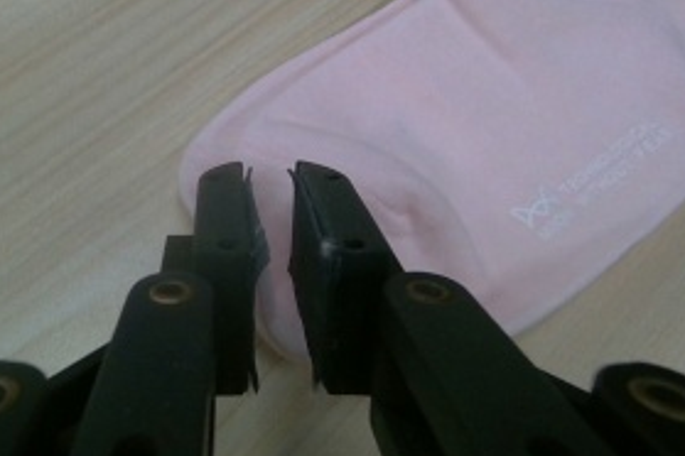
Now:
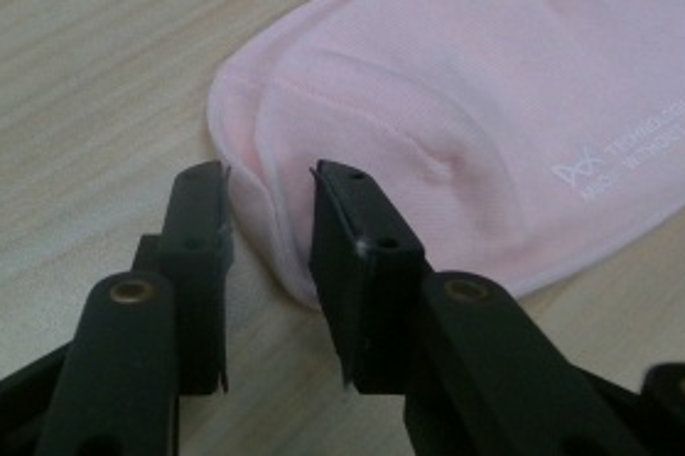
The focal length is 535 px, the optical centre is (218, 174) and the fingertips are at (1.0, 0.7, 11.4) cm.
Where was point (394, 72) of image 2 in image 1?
[348, 136]
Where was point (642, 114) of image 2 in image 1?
[591, 151]
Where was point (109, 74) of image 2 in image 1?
[84, 154]
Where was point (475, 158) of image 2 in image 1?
[429, 210]
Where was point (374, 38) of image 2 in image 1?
[325, 100]
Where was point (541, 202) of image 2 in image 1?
[501, 246]
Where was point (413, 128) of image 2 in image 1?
[371, 185]
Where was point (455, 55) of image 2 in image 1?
[406, 112]
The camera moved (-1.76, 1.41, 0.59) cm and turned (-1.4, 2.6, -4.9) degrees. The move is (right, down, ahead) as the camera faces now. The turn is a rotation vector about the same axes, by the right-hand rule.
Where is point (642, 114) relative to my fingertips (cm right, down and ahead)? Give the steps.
Match in image 1: (591, 151)
Lens distortion: small
Without the rotation = (591, 151) rotated by (1.4, -2.6, 4.9) degrees = (557, 169)
Disparity in x = 557 - 642 = -85 px
Pixels from centre = 557 - 218 = 339 px
Depth = (focal length * move right - pixels from centre * move ahead) / disparity = (535 * (-1.76) - 339 * 0.59) / (-85) = (-941.6 - 200.01) / (-85) = -1141.61 / (-85) = 13.4 cm
Right of the camera = (x - centre x) * depth / focal length = (642 - 218) * 13.4 / 535 = 10.6 cm
Down from the camera = (y - centre y) * depth / focal length = (114 - 174) * 13.4 / 535 = -1.5 cm
From the fingertips = (right, down, depth) - fingertips = (10.6, -1.5, 13.4) - (1.0, 0.7, 11.4) = (9.6, -2.2, 2.0) cm
Between the fingers? no
